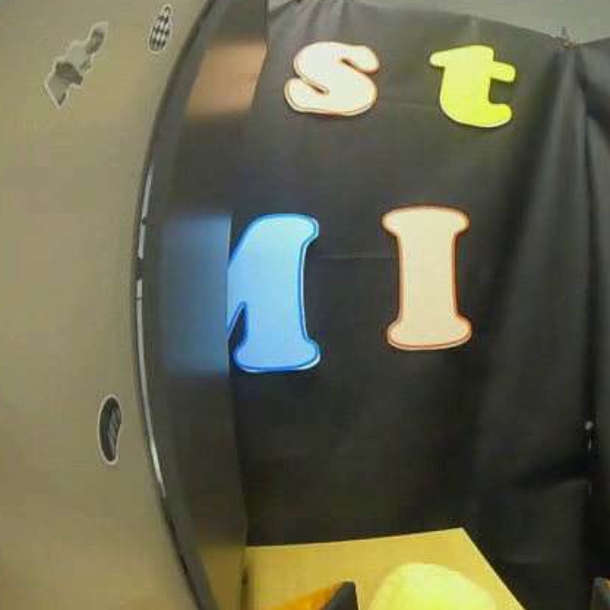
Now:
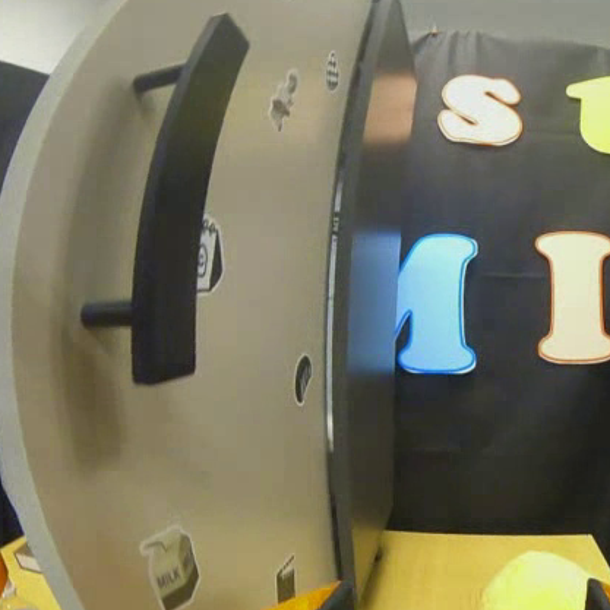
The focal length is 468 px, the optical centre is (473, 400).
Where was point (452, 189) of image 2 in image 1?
[292, 164]
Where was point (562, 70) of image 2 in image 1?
[428, 38]
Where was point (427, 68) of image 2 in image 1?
[283, 34]
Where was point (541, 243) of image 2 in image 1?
[390, 220]
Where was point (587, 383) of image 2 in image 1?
[441, 369]
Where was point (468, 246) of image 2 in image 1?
[309, 226]
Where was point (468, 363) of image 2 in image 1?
[312, 356]
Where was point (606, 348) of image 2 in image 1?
[460, 331]
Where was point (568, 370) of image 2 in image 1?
[420, 356]
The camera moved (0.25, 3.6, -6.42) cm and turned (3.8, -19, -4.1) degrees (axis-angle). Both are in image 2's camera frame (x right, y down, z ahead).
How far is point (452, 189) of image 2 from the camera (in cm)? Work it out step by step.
In image 1: (292, 164)
Lens distortion: too large to triangulate
Depth ≈ 83.2 cm
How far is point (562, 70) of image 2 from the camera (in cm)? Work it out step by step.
In image 1: (428, 38)
Lens distortion: too large to triangulate
Depth ≈ 82.6 cm
